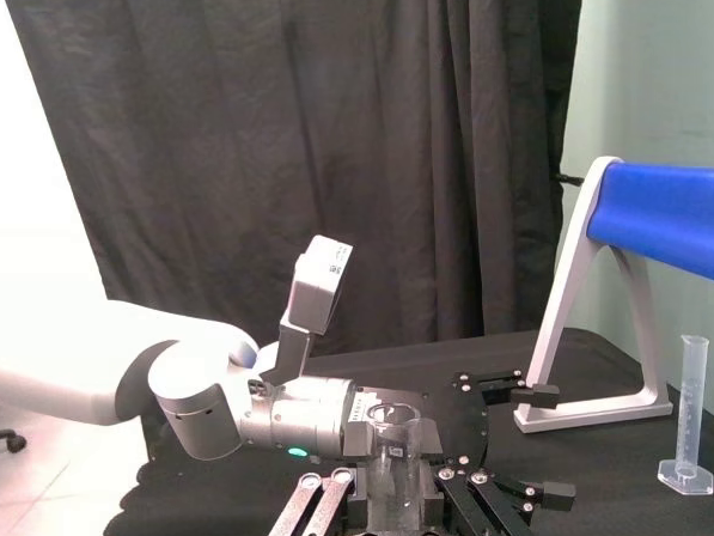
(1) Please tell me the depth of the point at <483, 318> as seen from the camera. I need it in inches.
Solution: 34.7 in
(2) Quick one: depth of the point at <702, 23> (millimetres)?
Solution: 759 mm
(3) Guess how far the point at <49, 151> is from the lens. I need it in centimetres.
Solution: 137.6 cm
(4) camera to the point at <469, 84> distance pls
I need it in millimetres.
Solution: 846 mm
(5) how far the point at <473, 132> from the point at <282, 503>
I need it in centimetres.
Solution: 65.6 cm
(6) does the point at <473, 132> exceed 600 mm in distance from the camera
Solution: yes
